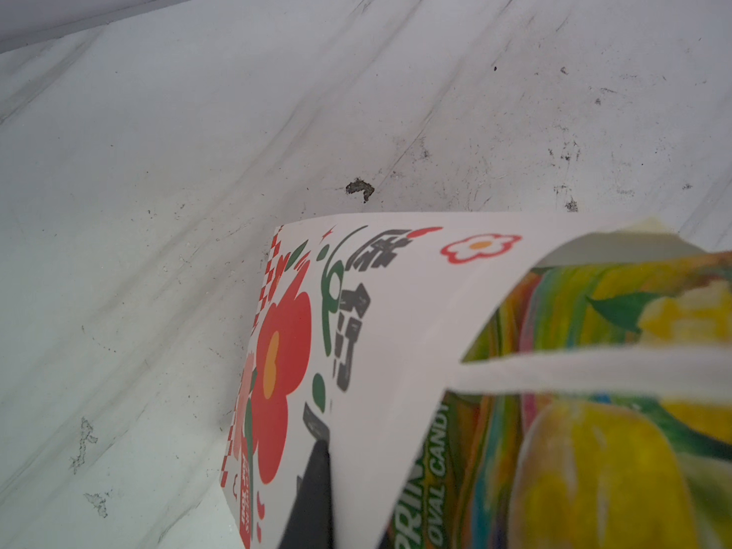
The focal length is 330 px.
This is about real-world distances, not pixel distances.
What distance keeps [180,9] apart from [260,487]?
0.477 m

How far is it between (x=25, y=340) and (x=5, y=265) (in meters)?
0.077

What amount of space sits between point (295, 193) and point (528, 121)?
0.976 feet

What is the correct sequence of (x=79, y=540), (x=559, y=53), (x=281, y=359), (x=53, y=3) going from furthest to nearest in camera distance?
1. (x=559, y=53)
2. (x=53, y=3)
3. (x=79, y=540)
4. (x=281, y=359)

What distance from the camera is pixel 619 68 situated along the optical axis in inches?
18.03

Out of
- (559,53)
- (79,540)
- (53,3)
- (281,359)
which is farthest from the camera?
(559,53)

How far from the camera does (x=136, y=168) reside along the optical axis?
346 mm

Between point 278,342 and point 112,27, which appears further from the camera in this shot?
point 112,27

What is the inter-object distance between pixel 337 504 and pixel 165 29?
19.25 inches

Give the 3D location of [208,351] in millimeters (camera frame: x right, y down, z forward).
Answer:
(-164, 74, 337)

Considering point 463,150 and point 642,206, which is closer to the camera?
point 463,150

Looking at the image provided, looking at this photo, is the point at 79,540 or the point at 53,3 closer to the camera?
the point at 79,540

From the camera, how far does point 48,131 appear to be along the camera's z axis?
33.6cm

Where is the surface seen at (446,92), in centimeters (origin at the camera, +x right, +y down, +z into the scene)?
(9.6, -20.7, 41.6)

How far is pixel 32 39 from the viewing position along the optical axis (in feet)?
1.133

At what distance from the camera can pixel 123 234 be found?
0.337 metres

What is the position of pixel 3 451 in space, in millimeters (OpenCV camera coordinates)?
(-349, 160, 296)

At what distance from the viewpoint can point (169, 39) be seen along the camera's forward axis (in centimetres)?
36.8

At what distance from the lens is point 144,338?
1.077ft

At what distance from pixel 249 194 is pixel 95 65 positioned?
22.5cm

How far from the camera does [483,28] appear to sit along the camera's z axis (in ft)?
1.426

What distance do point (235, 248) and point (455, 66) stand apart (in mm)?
337

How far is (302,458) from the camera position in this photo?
0.105 metres
